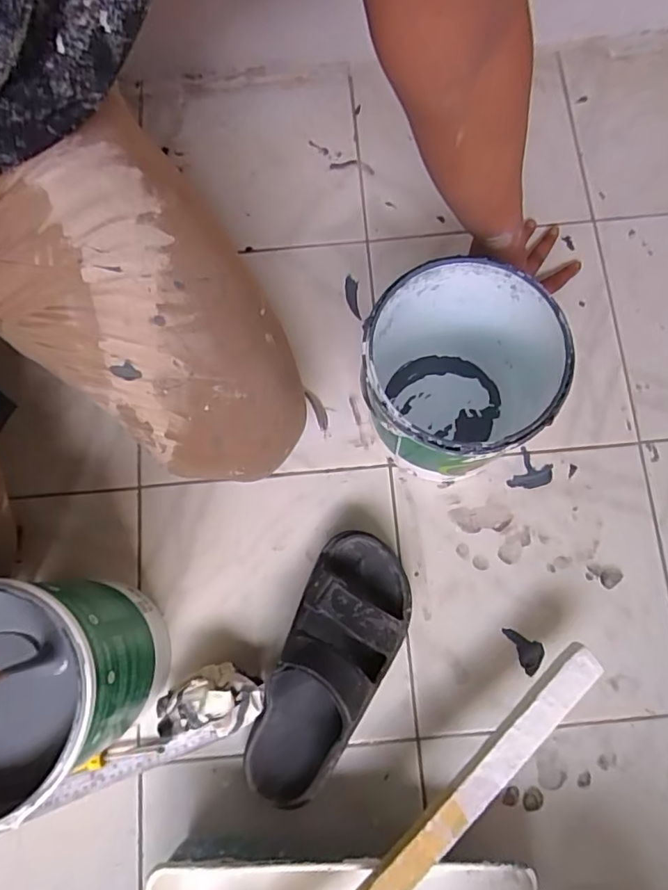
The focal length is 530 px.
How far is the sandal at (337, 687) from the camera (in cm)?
55.9
